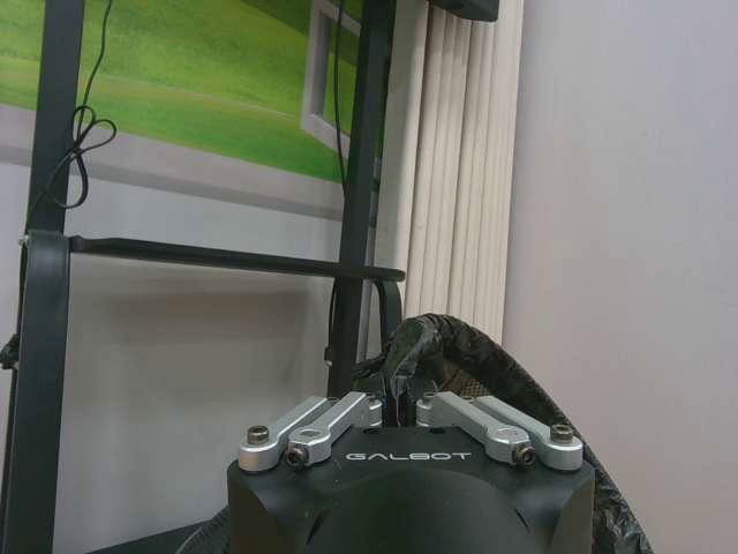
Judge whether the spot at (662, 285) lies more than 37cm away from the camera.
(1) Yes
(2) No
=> (1)
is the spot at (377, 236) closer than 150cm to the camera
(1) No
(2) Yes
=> (2)
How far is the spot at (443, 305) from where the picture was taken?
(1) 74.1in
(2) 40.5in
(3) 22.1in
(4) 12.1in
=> (2)
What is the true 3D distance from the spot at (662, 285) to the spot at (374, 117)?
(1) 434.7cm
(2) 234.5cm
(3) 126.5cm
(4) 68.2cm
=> (4)
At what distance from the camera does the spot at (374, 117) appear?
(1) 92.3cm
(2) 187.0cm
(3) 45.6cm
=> (1)
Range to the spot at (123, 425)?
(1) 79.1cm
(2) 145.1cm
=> (1)
